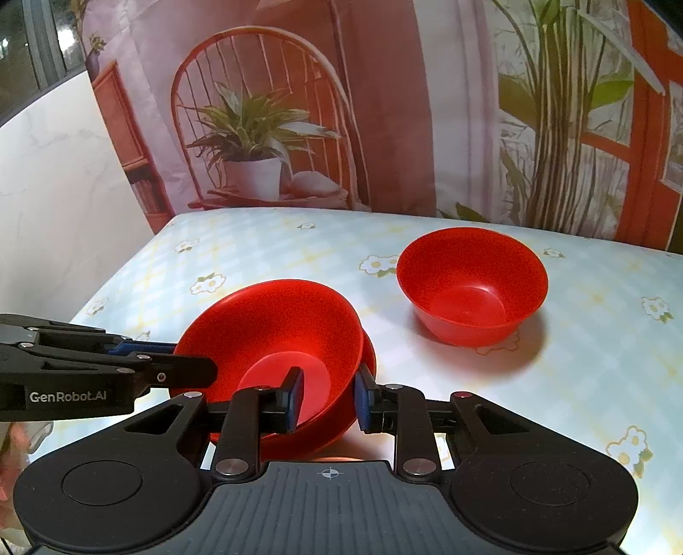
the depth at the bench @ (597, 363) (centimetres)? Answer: Roughly 18 centimetres
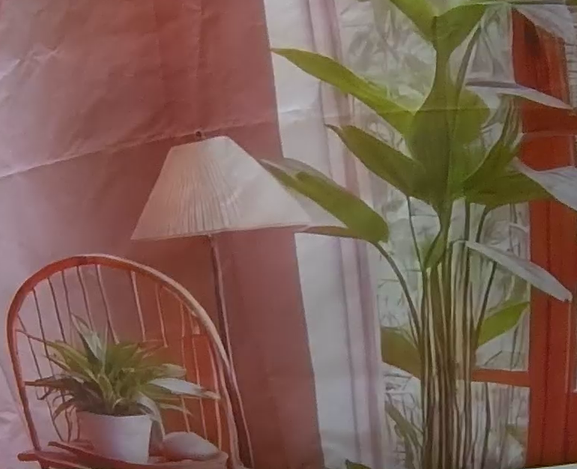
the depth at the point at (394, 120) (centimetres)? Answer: Roughly 64 centimetres
